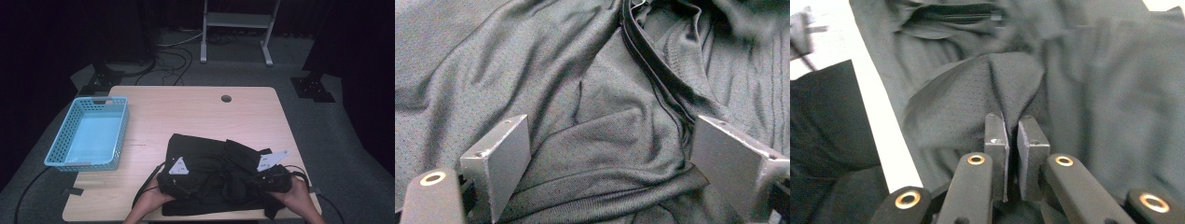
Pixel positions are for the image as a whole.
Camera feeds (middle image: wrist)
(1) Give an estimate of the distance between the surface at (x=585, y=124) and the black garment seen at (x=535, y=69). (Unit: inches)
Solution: About 2.2 inches apart.
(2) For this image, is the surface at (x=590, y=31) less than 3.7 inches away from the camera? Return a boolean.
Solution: false
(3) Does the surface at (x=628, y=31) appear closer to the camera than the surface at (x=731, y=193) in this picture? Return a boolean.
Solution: false
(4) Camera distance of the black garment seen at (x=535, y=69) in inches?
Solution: The black garment seen at (x=535, y=69) sits about 5.1 inches away.
